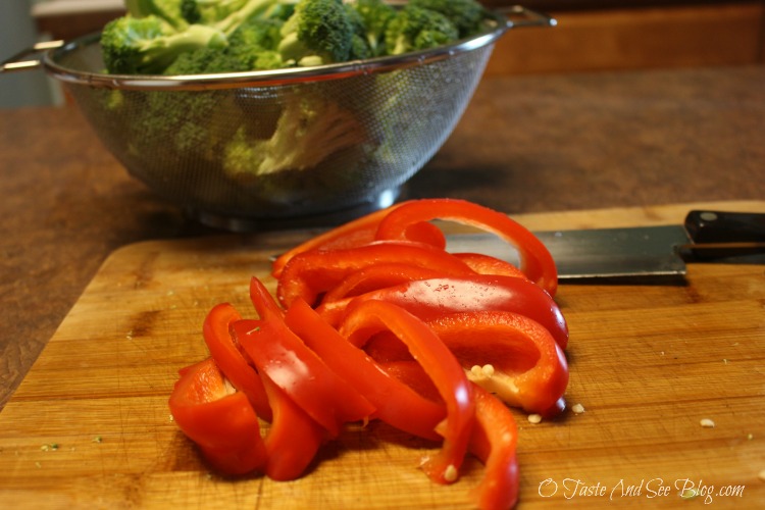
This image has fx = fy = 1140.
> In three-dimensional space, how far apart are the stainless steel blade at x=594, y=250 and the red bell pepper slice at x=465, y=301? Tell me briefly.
Somewhere around 9.9 centimetres.
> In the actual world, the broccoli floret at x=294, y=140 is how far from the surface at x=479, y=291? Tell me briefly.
Roughly 13.0 centimetres.
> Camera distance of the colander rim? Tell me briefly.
Close to 50.0 centimetres.
